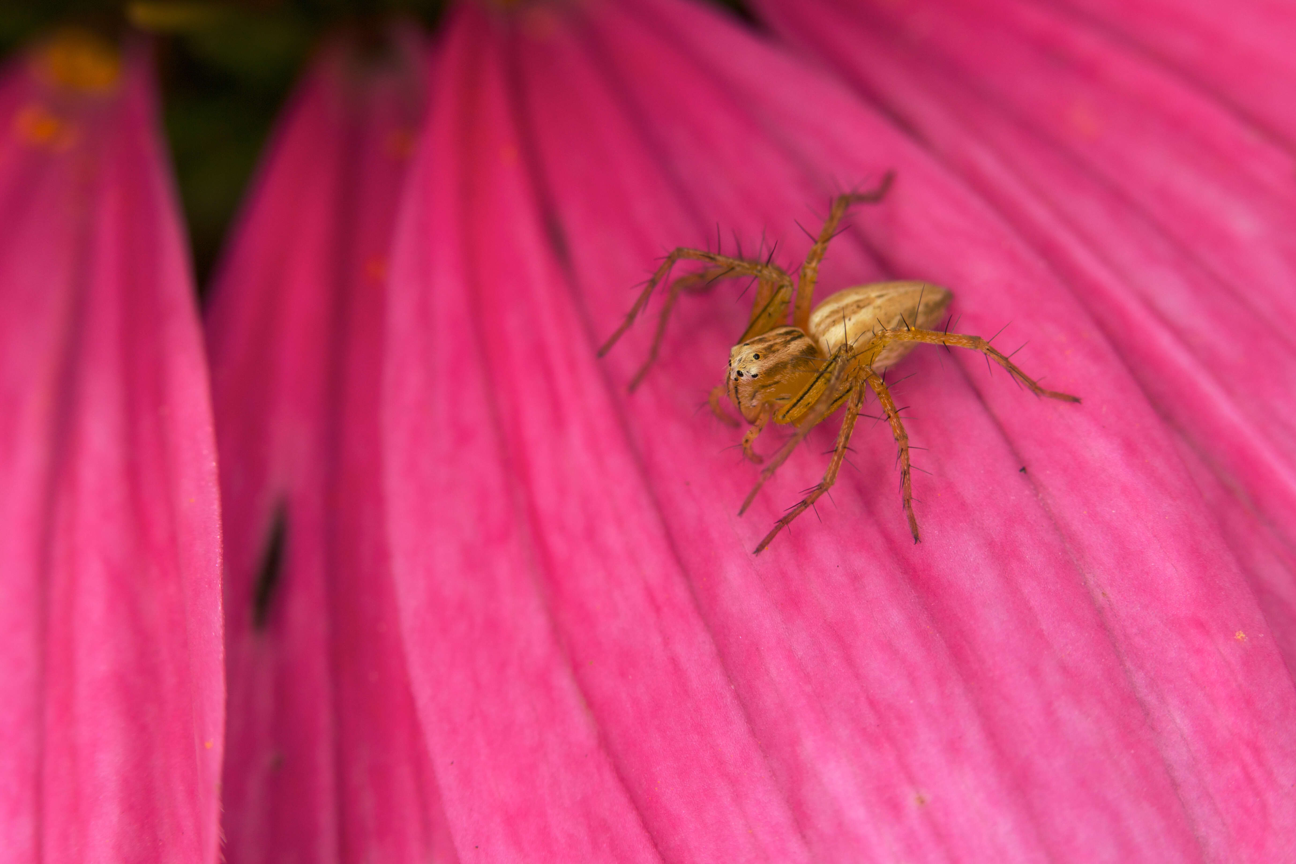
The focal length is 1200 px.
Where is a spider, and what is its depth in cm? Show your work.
Location: (817, 351)
Edges: (618, 328), (1077, 398)
Size in the image = √((1077 - 618)² + (398 - 328)²) = 464 px
Physical size ≈ 1.2 cm
Depth = focal length × physical size / size in the image = 1200 × 1.2 / 464 = 3.1 cm
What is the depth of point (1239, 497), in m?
0.026
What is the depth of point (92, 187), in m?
0.032
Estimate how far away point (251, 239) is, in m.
0.031
